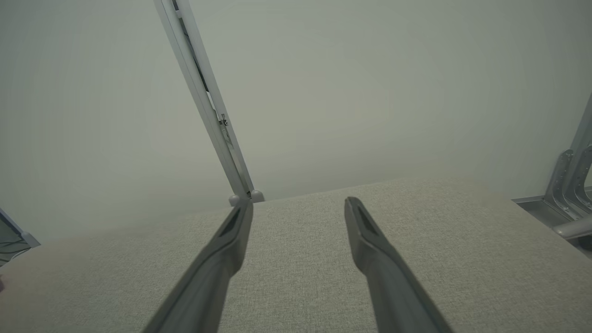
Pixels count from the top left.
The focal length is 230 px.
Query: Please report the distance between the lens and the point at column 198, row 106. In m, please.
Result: 0.624 metres.
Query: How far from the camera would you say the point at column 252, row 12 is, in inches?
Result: 20.2 inches.
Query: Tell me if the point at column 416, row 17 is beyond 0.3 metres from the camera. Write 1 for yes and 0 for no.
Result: 1
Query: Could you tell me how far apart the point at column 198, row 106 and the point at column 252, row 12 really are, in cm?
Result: 26.9 centimetres.
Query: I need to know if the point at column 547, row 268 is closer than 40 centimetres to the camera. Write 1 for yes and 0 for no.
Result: 1
